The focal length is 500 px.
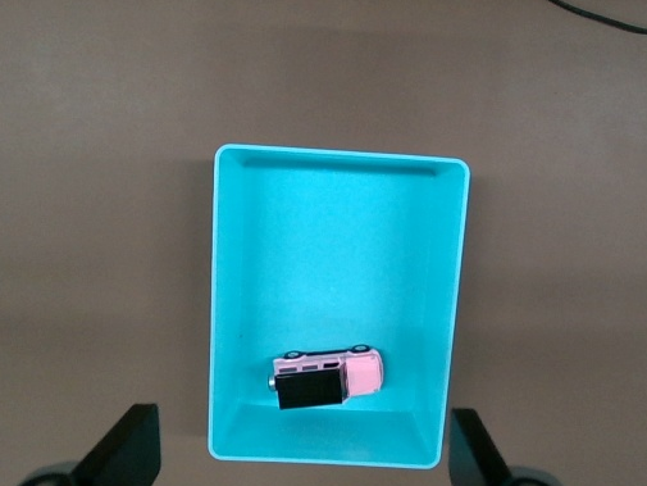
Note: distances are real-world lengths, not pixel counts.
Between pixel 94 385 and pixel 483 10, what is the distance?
24.25 inches

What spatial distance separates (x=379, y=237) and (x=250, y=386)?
9.08 inches

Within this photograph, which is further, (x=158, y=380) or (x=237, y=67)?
(x=158, y=380)

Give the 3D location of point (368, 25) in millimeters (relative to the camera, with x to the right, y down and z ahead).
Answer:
(49, -236, 532)

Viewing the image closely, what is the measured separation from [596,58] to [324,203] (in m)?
0.34

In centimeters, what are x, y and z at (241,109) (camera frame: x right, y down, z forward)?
(-9.0, -14.7, 54.7)

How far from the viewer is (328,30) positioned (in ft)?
1.75

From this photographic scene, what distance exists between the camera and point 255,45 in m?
0.54

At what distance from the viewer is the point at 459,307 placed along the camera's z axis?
0.57 meters

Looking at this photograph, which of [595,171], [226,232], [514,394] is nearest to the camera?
[226,232]

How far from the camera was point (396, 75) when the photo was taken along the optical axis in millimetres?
539

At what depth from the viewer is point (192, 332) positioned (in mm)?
583

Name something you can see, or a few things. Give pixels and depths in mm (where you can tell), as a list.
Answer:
- dark cable (593, 16)
- toy (328, 376): 520 mm
- bin (441, 314): 497 mm

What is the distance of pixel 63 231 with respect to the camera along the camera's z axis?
0.57 m

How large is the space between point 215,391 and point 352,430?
0.16 metres

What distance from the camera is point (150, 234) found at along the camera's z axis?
56.8cm

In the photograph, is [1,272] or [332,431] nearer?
[332,431]

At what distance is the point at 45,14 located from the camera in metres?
0.54
